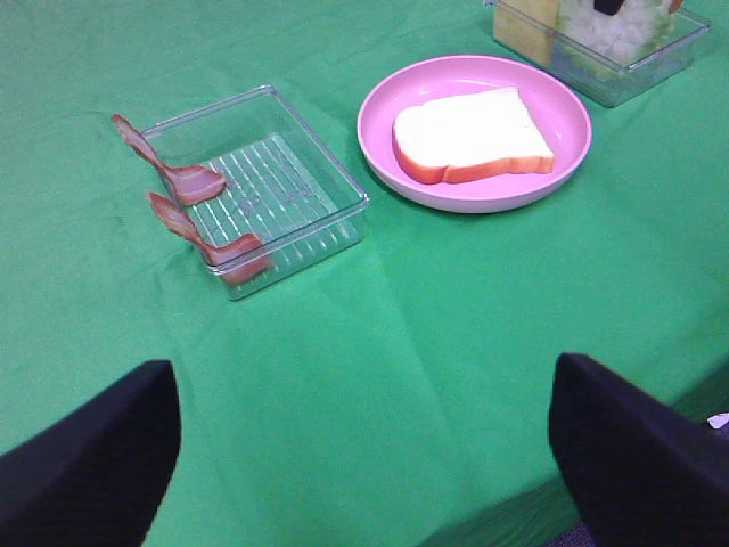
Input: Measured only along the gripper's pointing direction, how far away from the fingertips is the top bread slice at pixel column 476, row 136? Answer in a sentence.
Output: Depth-wise, along the approach, the top bread slice at pixel column 476, row 136 lies in front of the fingers by 405 mm.
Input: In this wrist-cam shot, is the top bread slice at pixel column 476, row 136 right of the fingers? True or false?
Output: true
